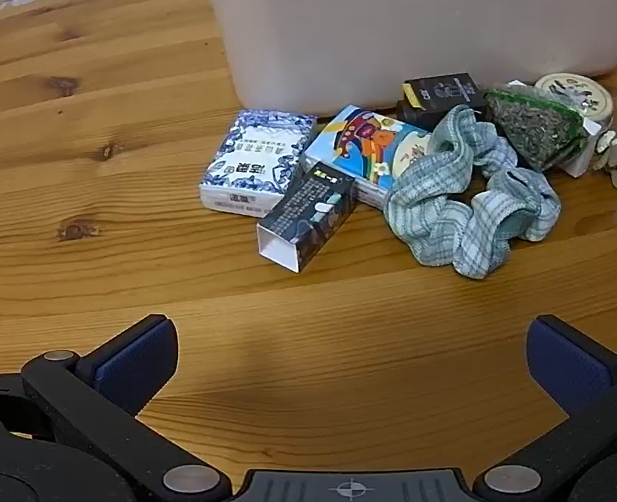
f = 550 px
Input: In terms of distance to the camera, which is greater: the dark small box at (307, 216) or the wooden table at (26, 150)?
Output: the wooden table
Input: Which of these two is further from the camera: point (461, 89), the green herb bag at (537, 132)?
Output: point (461, 89)
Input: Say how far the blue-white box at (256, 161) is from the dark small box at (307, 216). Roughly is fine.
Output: 5 centimetres
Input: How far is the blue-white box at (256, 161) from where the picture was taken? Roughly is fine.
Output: 28 centimetres
